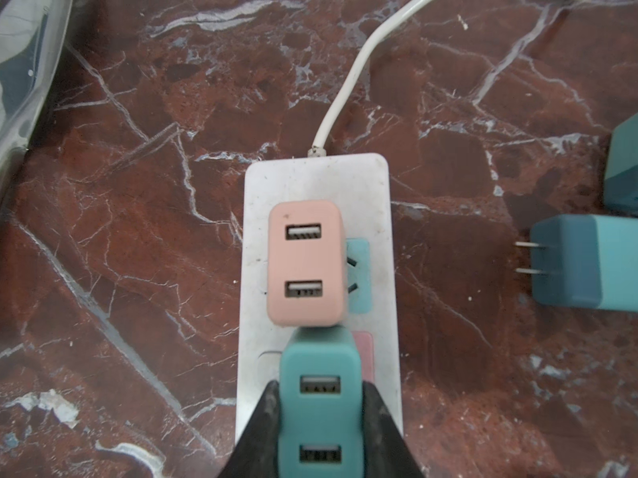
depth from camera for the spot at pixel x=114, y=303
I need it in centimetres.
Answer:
about 18 centimetres
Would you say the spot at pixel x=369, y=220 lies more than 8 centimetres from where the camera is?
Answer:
yes
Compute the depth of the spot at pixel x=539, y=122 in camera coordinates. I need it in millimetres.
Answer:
about 165 millimetres
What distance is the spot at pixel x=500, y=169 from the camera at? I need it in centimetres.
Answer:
about 16 centimetres
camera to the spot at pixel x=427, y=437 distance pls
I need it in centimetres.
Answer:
about 14 centimetres
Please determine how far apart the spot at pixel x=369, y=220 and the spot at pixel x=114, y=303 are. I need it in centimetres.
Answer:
about 17 centimetres
